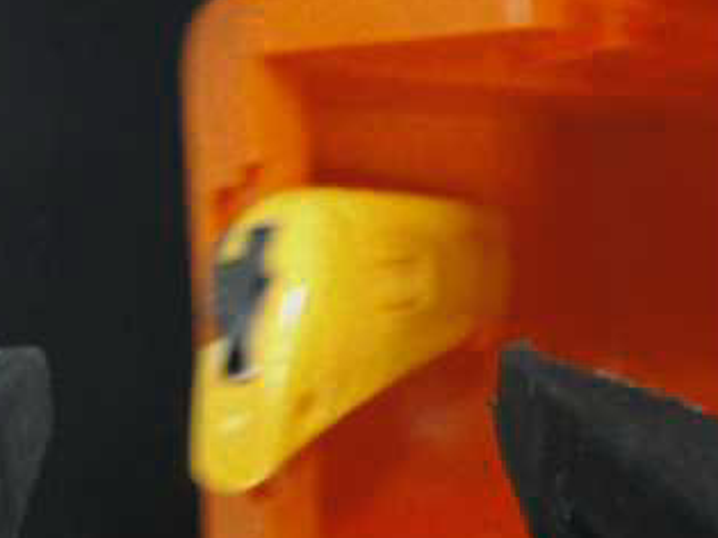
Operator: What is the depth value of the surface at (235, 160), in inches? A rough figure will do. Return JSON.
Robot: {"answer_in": 9}
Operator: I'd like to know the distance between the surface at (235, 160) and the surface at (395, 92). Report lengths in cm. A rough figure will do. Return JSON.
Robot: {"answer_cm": 6}
